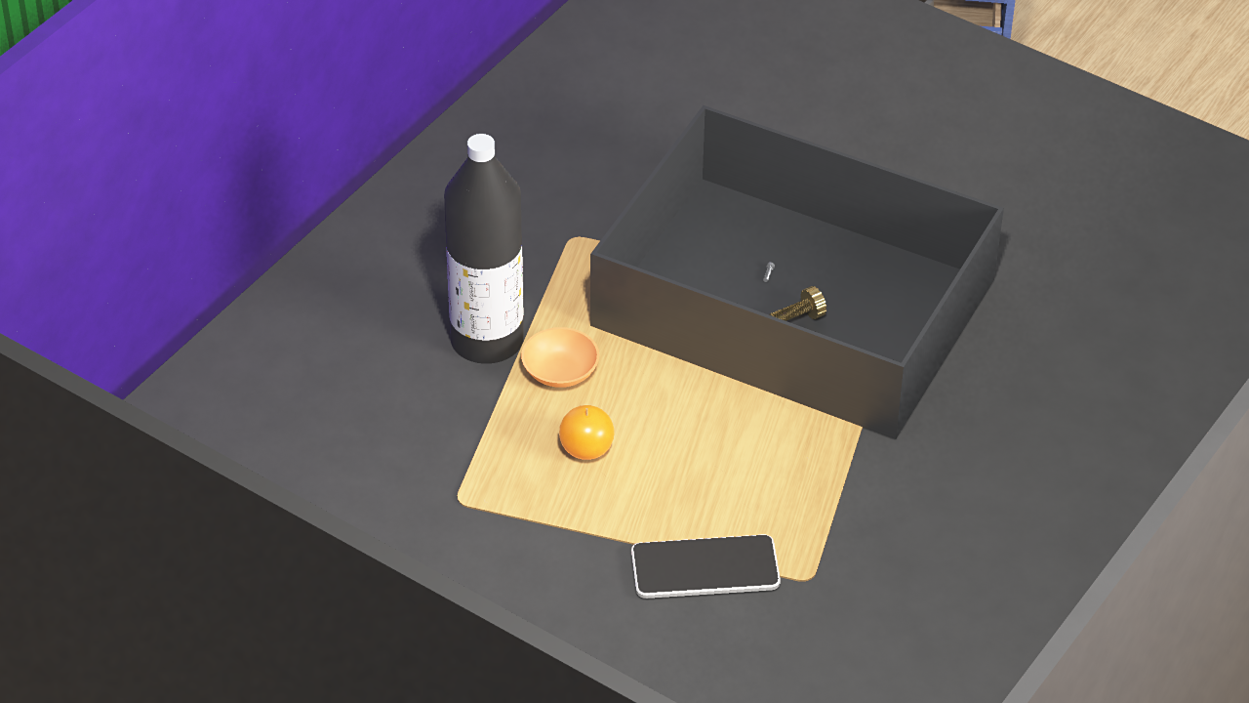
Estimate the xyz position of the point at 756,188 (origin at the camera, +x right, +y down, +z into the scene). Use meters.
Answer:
(0.165, -0.203, 3.835)

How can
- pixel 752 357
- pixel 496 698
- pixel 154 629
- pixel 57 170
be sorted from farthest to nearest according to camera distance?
pixel 752 357 → pixel 57 170 → pixel 154 629 → pixel 496 698

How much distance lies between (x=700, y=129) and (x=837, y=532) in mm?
600

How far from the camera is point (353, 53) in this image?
12.345 ft

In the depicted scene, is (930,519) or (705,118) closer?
(930,519)

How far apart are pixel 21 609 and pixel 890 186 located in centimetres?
116.8

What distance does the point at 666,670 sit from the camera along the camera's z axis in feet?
10.904

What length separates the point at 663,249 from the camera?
148.76 inches

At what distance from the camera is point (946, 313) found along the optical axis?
357.8 centimetres

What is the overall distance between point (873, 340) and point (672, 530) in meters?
0.388

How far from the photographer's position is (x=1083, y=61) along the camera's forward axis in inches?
205.32

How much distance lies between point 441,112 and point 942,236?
706 millimetres

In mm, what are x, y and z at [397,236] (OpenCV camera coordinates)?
(-281, -142, 3798)

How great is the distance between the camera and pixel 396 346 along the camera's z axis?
12.024ft

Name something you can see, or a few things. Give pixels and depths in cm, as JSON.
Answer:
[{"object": "bowl", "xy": [560, 356], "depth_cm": 364.6}, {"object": "bolt", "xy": [805, 306], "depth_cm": 367.6}]

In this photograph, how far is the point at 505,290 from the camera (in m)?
3.570

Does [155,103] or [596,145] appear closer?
[155,103]

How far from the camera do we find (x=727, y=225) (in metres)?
3.810
